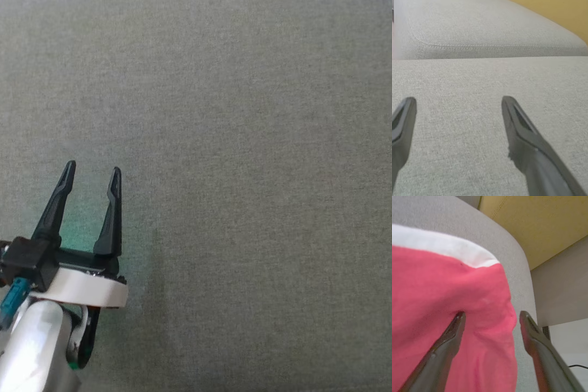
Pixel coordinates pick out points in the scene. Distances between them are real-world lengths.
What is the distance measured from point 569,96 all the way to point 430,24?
0.42 meters

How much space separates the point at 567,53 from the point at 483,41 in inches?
10.18

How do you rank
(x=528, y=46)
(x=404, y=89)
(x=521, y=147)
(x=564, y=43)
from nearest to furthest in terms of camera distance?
(x=521, y=147), (x=404, y=89), (x=528, y=46), (x=564, y=43)

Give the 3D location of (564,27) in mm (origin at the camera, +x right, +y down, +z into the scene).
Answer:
(251, -241, 773)

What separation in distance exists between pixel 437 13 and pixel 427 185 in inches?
23.11

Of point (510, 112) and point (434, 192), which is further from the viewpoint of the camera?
point (434, 192)

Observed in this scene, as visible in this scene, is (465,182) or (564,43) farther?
(564,43)

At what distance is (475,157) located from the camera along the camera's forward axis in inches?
6.96

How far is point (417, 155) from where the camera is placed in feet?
0.54

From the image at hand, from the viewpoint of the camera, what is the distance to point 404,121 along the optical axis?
3.29 inches

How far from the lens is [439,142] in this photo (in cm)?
18.1

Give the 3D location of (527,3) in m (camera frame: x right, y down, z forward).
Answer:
(0.177, -0.452, 1.051)

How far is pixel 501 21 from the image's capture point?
64.3cm

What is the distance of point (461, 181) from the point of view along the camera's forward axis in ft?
0.51

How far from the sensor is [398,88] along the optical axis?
0.780ft

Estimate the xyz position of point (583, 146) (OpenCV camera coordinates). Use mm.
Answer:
(84, 44, 214)

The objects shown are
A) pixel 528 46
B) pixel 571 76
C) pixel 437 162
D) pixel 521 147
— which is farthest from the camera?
pixel 528 46

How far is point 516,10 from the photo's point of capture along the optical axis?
0.80 meters

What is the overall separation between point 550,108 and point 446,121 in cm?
12.0

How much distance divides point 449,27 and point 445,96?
1.196 feet

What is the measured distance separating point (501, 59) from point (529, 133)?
316mm

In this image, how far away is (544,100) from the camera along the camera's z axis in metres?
0.27

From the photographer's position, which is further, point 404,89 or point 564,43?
point 564,43
